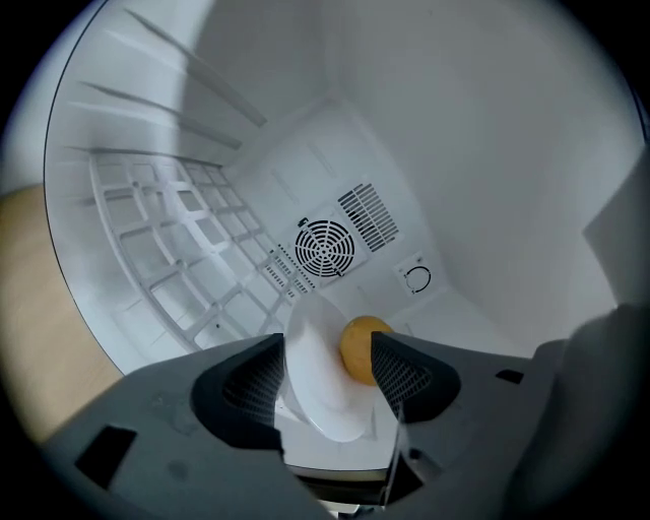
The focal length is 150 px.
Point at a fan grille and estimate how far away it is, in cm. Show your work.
Pixel: (323, 244)
Opposite edges: (296, 248), (353, 248)
Size in pixels = 353 - 296 = 57 px
Actual size: about 7.4 cm
Distance = focal length * actual size / size in pixels = 150 * 7.4 / 57 = 19.5 cm
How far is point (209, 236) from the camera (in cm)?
10.5
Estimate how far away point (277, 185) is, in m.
0.17
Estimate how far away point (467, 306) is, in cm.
16.0
